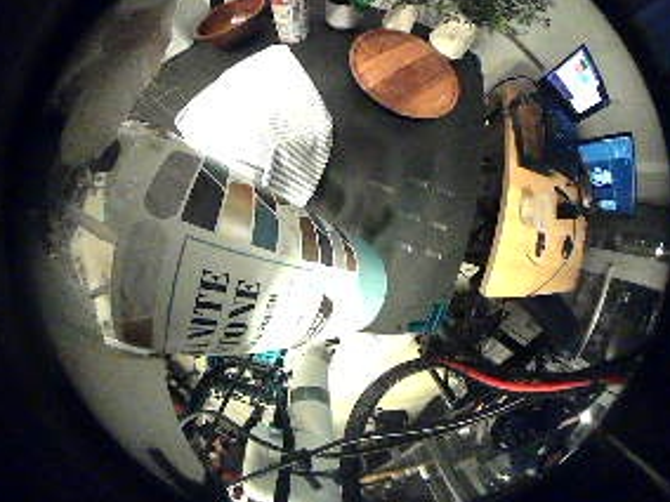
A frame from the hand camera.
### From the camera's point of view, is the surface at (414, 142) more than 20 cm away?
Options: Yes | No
Yes

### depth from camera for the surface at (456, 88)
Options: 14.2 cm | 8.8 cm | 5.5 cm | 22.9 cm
22.9 cm

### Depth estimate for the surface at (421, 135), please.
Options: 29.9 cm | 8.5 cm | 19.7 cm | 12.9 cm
29.9 cm

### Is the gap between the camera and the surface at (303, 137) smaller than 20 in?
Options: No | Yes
Yes

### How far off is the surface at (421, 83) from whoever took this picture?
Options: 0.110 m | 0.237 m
0.237 m

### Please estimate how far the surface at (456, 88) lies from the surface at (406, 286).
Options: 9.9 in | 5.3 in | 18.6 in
18.6 in

